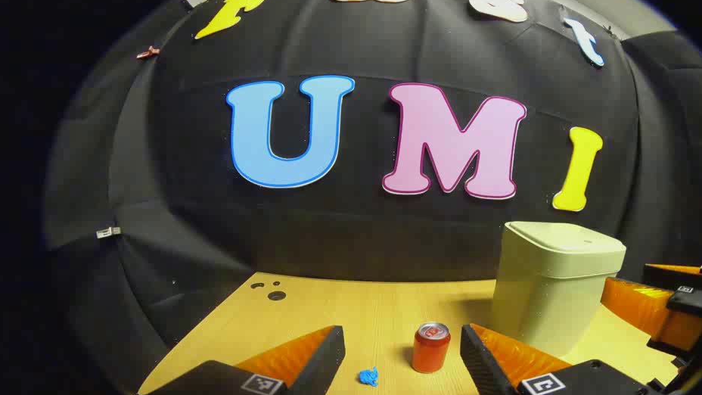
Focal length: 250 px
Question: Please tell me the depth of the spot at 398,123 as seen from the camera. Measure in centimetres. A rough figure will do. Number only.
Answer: 54

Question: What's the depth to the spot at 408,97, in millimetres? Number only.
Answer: 515

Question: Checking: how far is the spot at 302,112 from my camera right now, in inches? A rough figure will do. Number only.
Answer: 21

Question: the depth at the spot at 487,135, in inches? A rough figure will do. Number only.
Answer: 20

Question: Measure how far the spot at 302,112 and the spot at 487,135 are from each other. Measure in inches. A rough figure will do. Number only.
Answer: 18

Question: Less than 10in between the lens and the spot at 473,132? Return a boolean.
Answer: false

